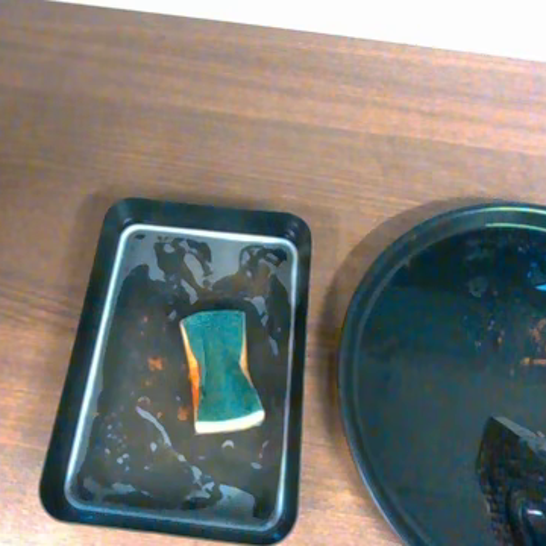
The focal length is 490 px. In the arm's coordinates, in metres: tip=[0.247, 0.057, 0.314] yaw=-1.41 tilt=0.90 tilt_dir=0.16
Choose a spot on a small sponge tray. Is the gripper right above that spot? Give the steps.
Small sponge tray: at (238, 508)
Where the gripper would land: (233, 493)
Offset right in the image ≈ 0.004 m
Offset up in the image ≈ -0.011 m
Image right, in the arm's axes = (cos(yaw), sin(yaw)) = (cos(-1.41), sin(-1.41)) = (0.160, -0.987)
Image up, in the arm's axes = (-sin(yaw), cos(yaw)) = (0.987, 0.160)
Move = offset right * image right + offset up * image up = 0.004 * (0.160, -0.987) + (-0.011) * (0.987, 0.160) = (-0.010, -0.006) m
Goal = tip + move = (0.247, 0.057) + (-0.010, -0.006) = (0.237, 0.051) m
Length of the move = sqrt((-0.010)^2 + (-0.006)^2) = 0.012 m
Lined up (within 0.02 m)? 0.012 < 0.02, so yes
